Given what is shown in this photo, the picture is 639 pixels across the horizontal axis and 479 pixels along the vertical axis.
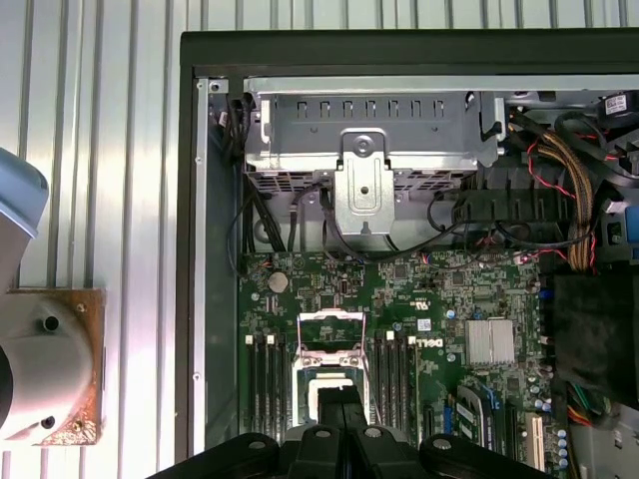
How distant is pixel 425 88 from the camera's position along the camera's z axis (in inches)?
10.23

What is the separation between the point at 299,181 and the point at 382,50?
0.140 meters

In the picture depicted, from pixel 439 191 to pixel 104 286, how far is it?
36.9cm

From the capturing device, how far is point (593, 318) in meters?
0.322

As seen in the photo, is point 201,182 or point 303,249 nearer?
point 201,182

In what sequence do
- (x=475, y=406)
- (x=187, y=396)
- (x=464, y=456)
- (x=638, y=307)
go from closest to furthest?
1. (x=464, y=456)
2. (x=187, y=396)
3. (x=638, y=307)
4. (x=475, y=406)

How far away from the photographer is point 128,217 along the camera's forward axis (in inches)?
16.82

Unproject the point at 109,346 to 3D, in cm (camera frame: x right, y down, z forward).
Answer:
(-21.9, 10.9, 41.4)

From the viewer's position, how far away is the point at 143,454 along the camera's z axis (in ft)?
1.327

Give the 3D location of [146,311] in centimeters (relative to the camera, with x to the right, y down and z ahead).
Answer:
(-18.1, 7.2, 41.8)

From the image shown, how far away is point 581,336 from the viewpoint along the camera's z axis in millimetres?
336

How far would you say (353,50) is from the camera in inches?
10.24

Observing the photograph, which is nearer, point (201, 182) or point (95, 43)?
point (201, 182)

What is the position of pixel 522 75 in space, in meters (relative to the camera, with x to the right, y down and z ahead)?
(0.137, -0.112, 0.261)

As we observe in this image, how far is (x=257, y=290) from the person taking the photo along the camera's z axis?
39.8 cm

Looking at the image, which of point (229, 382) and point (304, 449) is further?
point (229, 382)

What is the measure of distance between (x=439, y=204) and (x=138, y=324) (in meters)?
0.344

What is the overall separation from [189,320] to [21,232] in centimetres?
13.9

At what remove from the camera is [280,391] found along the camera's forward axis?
388mm

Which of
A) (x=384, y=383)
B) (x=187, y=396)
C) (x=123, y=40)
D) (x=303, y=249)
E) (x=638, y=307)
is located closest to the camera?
(x=187, y=396)

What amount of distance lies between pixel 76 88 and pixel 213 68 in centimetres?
28.1

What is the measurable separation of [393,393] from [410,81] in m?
0.284

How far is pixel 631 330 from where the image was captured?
284mm
